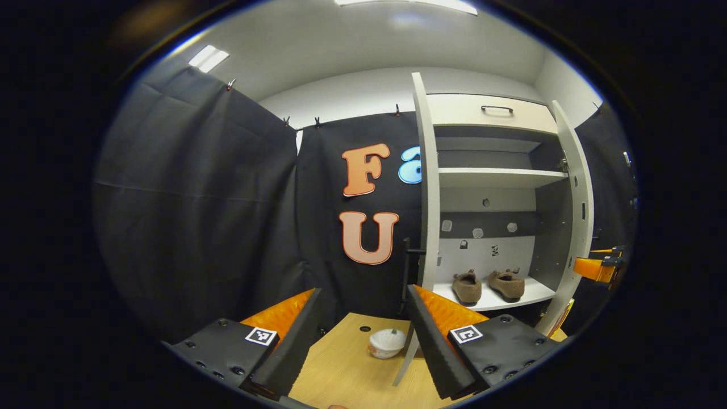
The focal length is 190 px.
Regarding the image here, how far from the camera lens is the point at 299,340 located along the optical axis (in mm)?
74

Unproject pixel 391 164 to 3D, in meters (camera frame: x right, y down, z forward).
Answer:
(0.173, -0.300, 1.069)

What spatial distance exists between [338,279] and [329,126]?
1.292m

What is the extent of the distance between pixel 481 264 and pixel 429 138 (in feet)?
2.452

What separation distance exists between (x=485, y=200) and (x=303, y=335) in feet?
2.876

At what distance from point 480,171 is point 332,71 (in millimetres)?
2562

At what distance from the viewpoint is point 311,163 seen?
1295 millimetres

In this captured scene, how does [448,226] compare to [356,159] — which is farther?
[356,159]

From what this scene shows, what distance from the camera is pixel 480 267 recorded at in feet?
2.225

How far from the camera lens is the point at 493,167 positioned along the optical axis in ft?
2.232

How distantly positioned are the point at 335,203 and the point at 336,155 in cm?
39.4

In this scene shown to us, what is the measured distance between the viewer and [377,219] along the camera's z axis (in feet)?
3.413

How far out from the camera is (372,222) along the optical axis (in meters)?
1.054

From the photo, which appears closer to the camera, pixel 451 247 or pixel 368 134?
pixel 451 247

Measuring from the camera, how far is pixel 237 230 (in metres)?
0.794

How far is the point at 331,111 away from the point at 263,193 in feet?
3.821

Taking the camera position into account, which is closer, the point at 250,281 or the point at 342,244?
the point at 250,281

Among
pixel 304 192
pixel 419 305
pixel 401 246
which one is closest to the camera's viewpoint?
pixel 419 305

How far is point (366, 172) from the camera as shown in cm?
112.5

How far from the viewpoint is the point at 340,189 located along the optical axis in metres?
1.172

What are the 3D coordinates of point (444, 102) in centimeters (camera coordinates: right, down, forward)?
(29.9, -44.0, 51.5)

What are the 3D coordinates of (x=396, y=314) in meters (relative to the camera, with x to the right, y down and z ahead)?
(0.202, 0.742, 0.923)

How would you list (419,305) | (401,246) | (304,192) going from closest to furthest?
(419,305) → (401,246) → (304,192)
